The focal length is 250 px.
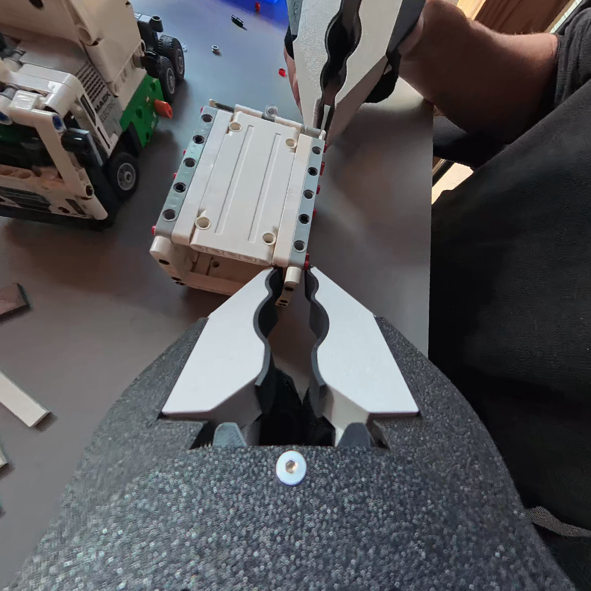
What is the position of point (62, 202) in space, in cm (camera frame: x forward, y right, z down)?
(13.9, -13.0, -5.2)

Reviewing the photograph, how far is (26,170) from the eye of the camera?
0.417 ft

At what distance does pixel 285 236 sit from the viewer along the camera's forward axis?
0.395 ft

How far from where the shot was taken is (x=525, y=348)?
0.662 ft

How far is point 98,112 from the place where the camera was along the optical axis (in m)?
0.14

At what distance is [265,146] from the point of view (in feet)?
0.44

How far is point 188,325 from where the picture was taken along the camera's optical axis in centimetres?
15.4

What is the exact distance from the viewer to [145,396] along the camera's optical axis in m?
0.07

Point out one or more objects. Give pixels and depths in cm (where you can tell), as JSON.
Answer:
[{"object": "white box module", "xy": [243, 179], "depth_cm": 12.4}, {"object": "white upright beam", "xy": [289, 287]}]

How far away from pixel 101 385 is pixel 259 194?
0.432ft

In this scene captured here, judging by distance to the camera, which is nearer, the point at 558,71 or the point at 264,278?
the point at 264,278

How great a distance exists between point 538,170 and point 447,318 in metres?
0.15

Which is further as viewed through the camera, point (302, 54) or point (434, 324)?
point (434, 324)

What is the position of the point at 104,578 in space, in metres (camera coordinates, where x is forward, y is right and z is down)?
(0.037, -0.029, 0.043)

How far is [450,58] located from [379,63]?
0.18m

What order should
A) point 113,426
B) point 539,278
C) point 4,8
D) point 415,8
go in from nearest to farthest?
point 113,426, point 4,8, point 415,8, point 539,278

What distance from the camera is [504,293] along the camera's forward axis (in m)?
0.22

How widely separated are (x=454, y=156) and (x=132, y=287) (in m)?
0.46
